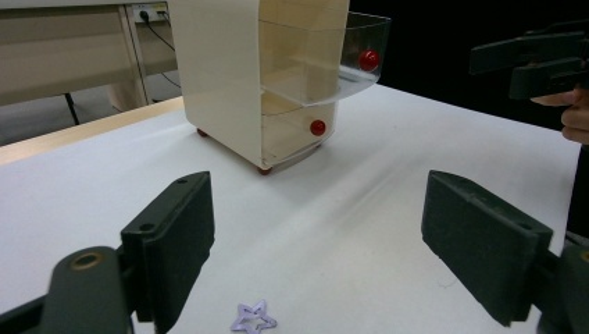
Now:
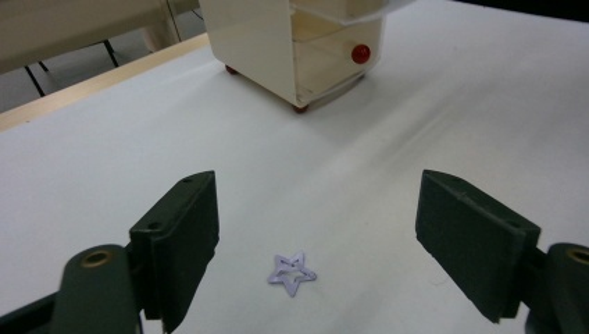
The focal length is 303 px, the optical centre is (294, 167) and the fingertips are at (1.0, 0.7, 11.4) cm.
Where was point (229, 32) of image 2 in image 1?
[204, 99]
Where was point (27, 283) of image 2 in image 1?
out of view
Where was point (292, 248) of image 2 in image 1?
[255, 298]
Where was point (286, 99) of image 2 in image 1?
[252, 162]
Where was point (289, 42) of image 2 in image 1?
[258, 114]
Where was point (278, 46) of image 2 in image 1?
[248, 116]
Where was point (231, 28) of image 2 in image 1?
[205, 96]
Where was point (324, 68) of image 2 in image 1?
[287, 137]
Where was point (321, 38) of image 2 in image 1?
[285, 113]
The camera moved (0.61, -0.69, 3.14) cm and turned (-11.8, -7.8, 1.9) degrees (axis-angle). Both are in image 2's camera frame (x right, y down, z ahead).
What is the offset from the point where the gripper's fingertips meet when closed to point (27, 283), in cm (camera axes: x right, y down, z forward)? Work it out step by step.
Same point in image 1: out of view, so can't triangulate
Depth by eye ≈ 20.4 cm
Right of the camera ≈ -18.2 cm
Down from the camera ≈ 7.9 cm
From the fingertips = (right, down, depth) − fingertips = (-18.2, 7.9, 20.4) − (1.0, 0.7, 11.4) = (-19.2, 7.2, 9.0) cm
Between the fingers? no
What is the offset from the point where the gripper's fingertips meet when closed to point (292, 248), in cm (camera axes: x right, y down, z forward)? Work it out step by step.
Same point in image 1: (255, 298)
Lens distortion: small
Without the rotation = (255, 298) rotated by (11.8, 7.8, -1.9) degrees = (301, 229)
Shift in y = 229 − 248 = -19 px
Pixels from centre = 229 − 167 = 62 px
Depth = (focal length × move down − pixels from centre × move ahead) ÷ shift = (303 × (-0.69) − 62 × 3.14) ÷ (-19) = (-209.07 − 194.68) ÷ (-19) = -403.75 ÷ (-19) = 21.2 cm
Right of the camera = (x − centre x) × depth ÷ focal length = (292 − 294) × 21.2 ÷ 303 = -0.1 cm
Down from the camera = (y − centre y) × depth ÷ focal length = (248 − 167) × 21.2 ÷ 303 = 5.7 cm
From the fingertips = (right, down, depth) − fingertips = (-0.1, 5.7, 21.2) − (1.0, 0.7, 11.4) = (-1.1, 5.0, 9.8) cm
Between the fingers? no
